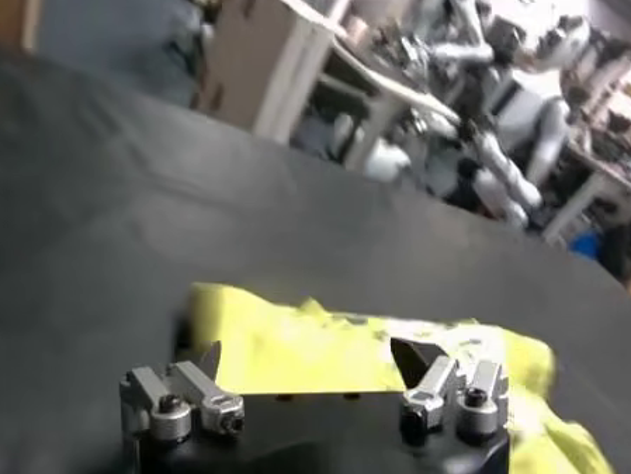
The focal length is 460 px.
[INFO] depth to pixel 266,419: 15.9 cm
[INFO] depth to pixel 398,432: 15.6 cm
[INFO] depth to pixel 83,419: 22.5 cm
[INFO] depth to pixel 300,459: 14.0 cm
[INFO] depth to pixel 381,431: 15.5 cm
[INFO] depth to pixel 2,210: 31.2 cm
